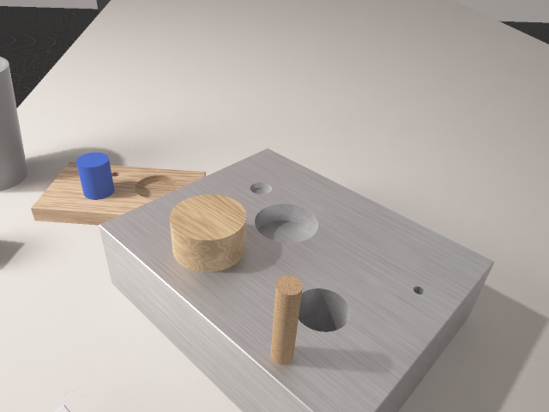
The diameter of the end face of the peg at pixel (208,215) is 4.7 centimetres.
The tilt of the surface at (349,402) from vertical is 90°.
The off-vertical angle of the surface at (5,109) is 6°.
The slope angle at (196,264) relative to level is 90°.
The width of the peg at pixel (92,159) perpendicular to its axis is 2.7 centimetres.
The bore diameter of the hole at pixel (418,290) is 0.7 centimetres.
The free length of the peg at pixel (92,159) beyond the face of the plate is 3.3 centimetres.
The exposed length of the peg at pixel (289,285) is 5.0 centimetres.
